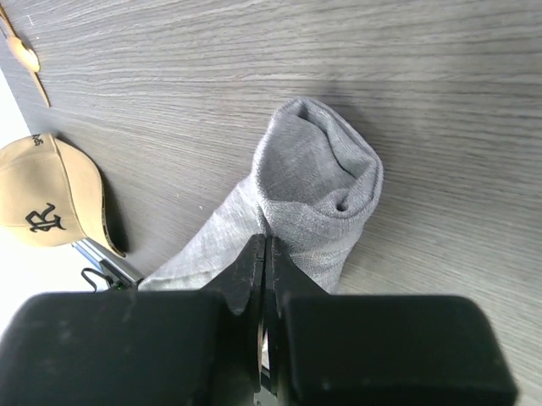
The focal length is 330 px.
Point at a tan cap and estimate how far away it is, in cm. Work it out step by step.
Location: (52, 188)
Endpoints: (61, 141), (61, 244)
Size in pixels = 244 - 141 = 103 px
True size ≈ 14.9 cm
Distance from the camera = focal length * true size / size in pixels = 330 * 14.9 / 103 = 47.7 cm
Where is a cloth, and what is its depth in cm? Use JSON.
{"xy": [309, 194], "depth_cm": 14.4}
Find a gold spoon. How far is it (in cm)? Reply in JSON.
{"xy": [23, 52], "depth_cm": 40.9}
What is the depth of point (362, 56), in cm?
13.8
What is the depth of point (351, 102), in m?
0.15
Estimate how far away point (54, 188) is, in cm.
44.3
